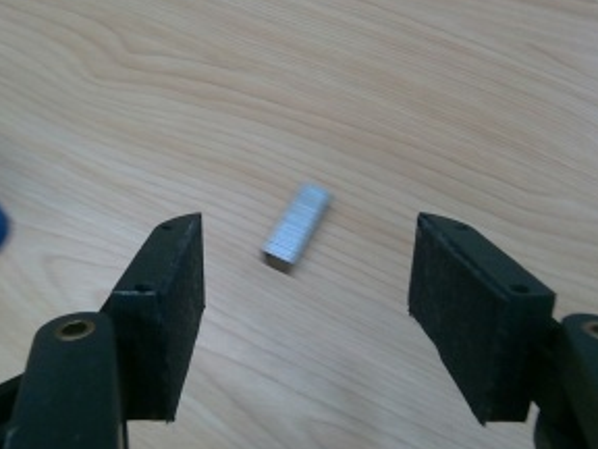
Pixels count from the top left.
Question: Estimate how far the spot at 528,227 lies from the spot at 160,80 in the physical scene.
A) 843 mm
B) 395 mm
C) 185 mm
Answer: C) 185 mm

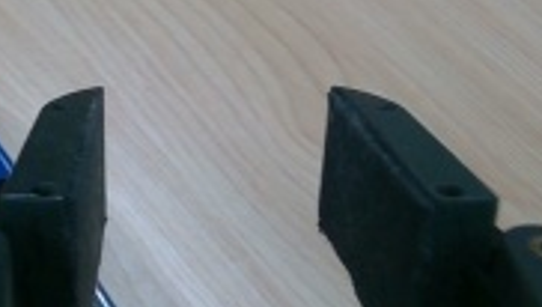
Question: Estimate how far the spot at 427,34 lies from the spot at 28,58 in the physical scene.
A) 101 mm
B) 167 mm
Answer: B) 167 mm

